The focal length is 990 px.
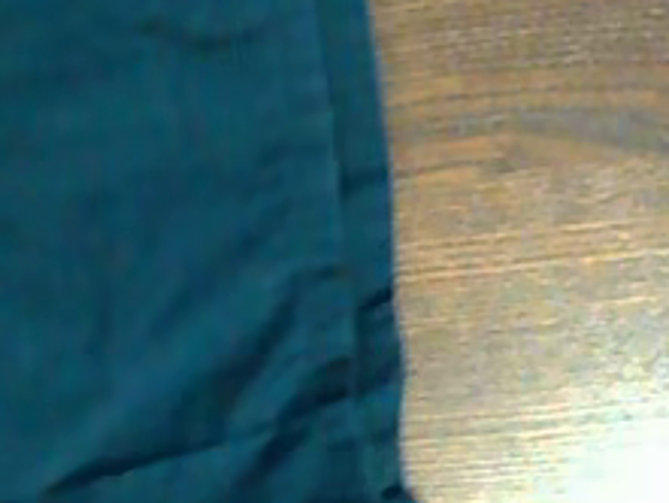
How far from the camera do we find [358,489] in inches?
11.45

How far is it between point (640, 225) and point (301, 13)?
0.366ft

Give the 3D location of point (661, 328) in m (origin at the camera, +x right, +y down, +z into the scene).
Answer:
(0.092, 0.022, 0.289)

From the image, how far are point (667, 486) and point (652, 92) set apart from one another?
0.369 feet

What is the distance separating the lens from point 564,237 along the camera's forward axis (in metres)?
0.29

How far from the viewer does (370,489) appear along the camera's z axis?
291 millimetres

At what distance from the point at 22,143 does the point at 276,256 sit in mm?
81

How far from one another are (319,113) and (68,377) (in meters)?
0.11

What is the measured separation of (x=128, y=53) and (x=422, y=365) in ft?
0.40

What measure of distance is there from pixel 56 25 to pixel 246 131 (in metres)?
0.06

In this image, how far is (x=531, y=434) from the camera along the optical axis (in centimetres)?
29.1

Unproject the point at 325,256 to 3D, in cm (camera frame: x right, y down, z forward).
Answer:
(-0.3, 0.2, 28.4)

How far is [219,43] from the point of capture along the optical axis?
0.28m

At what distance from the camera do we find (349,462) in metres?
0.29

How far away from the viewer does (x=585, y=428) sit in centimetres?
29.1

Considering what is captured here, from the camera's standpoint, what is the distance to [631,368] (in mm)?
290

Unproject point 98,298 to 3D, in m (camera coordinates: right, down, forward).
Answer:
(-0.070, 0.014, 0.283)

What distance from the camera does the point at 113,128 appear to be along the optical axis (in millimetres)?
280
